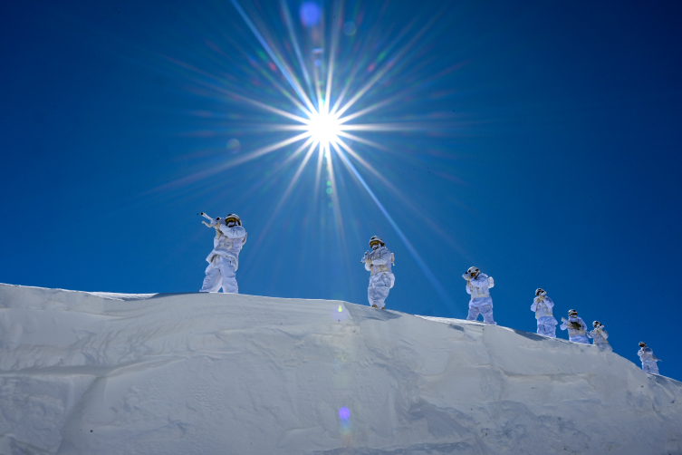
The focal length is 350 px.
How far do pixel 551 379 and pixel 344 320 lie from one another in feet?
10.2

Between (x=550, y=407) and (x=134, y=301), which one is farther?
(x=550, y=407)

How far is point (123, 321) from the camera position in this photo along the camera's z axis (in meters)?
3.79

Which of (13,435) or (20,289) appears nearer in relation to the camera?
(13,435)

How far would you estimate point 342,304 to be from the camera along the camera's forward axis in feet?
14.4

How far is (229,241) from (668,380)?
800 centimetres

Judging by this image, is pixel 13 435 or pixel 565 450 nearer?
pixel 13 435

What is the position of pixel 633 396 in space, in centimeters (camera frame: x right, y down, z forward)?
(431, 249, 510)

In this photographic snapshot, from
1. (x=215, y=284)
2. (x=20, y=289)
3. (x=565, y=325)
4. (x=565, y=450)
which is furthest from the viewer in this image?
(x=565, y=325)

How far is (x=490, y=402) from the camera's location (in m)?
4.36

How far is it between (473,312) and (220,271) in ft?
19.7

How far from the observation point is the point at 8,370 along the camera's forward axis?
327 centimetres

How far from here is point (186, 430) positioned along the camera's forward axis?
337 centimetres

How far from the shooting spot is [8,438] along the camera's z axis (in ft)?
9.88

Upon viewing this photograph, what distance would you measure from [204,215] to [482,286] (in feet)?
21.3

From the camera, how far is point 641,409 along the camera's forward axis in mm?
5070

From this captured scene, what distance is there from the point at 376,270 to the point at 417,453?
13.2 ft

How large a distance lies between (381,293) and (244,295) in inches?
147

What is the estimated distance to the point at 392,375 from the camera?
418 centimetres

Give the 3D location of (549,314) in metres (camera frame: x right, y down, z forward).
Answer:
(6.19, 2.57, 10.29)

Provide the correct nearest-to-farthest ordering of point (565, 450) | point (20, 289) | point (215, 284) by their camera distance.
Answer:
point (20, 289)
point (565, 450)
point (215, 284)

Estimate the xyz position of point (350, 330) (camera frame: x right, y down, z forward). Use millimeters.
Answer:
(113, 1279, 4309)

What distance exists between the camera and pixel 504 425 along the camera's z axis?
4.24m
